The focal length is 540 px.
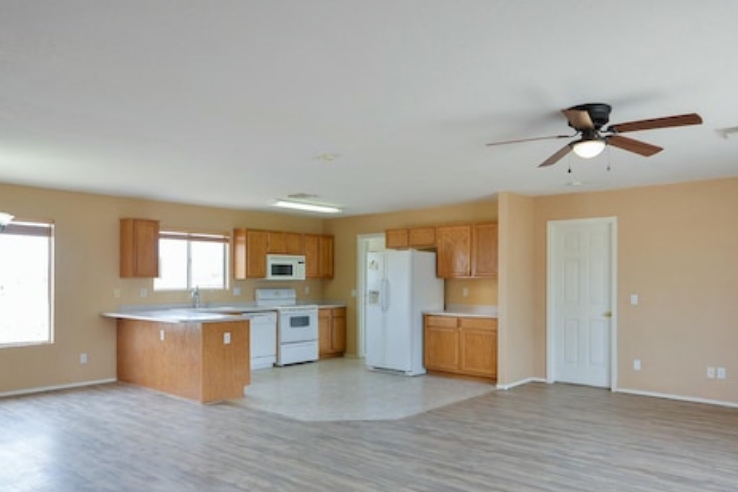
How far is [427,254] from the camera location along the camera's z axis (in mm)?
7982

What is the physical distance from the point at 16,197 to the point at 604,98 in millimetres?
6360

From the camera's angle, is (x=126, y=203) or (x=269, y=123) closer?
(x=269, y=123)

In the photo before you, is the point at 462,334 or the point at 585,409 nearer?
the point at 585,409

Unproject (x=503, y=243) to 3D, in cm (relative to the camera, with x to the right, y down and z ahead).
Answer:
(169, -2, 673)

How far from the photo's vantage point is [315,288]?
9.99 m

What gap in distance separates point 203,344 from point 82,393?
5.84ft

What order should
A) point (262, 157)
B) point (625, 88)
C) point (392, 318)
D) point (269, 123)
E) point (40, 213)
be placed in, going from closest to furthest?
point (625, 88), point (269, 123), point (262, 157), point (40, 213), point (392, 318)

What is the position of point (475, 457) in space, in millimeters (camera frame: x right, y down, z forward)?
(822, 1637, 4063)

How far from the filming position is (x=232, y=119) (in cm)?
386

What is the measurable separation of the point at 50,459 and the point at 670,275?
20.9 feet

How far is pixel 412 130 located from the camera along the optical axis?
4074mm

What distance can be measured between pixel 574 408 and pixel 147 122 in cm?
485

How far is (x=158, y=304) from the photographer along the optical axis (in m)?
7.76

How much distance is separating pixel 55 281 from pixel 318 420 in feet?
12.7

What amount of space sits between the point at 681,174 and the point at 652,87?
9.99 feet

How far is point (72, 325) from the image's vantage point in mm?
6826

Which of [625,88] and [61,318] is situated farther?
[61,318]

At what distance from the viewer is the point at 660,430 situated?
4742 mm

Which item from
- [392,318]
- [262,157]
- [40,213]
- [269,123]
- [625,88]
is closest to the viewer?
[625,88]

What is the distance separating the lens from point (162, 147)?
466cm

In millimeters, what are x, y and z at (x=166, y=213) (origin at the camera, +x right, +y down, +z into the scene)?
(-2864, -450, 7857)

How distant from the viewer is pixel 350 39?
8.51 feet
